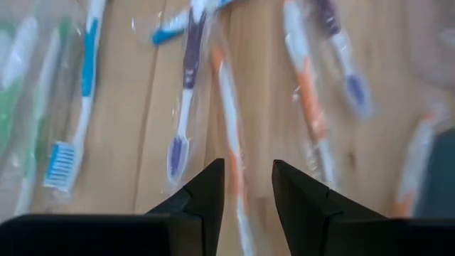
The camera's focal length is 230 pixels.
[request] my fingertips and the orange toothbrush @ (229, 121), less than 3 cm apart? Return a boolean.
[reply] false
